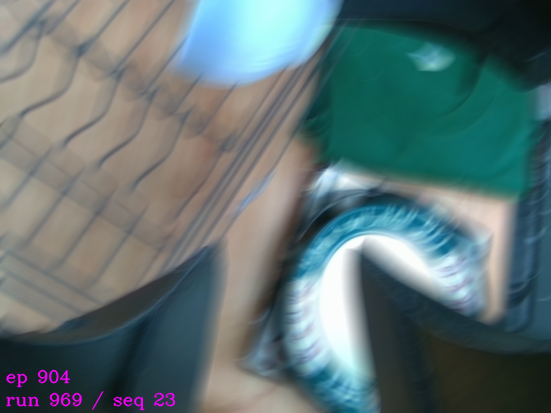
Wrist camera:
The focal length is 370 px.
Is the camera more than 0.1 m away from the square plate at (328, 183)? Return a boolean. True
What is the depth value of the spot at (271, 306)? Somewhere near 0.340 m.
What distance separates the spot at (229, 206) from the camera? 0.365 m, roughly.
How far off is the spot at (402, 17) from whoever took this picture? 0.181 m or so.
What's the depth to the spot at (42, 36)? 0.345 m from the camera.
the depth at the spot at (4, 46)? Around 0.337 m.
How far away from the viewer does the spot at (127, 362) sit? 0.064 m or so.
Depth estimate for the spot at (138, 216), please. It's roughly 0.346 m from the lens.
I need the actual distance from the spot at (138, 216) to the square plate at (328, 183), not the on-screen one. The distance is about 0.184 m.
